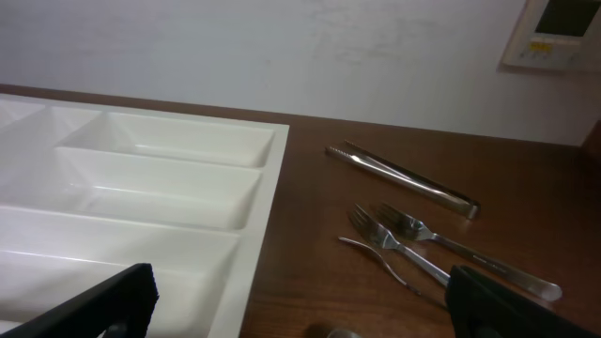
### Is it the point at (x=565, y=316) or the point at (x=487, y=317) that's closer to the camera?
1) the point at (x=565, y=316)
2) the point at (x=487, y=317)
2)

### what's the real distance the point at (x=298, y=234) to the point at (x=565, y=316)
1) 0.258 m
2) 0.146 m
1)

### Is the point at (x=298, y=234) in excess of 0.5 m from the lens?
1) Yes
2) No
2)

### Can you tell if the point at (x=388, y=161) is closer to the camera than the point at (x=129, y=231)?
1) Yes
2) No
2)

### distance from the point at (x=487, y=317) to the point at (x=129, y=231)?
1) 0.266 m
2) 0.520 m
1)

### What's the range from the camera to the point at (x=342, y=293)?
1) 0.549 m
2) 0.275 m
2)

